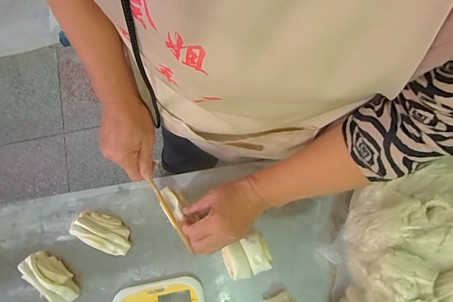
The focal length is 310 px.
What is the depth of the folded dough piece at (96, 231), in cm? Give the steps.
Edge pixels: (73, 220), (131, 244)
Physical size ≈ 10.6 cm
Apparent size = sqrt((131 - 73)^2 + (244 - 220)^2) = 63 px
Distance = focal length * physical size / apparent size = 310 * 10.6 / 63 = 52.2 cm
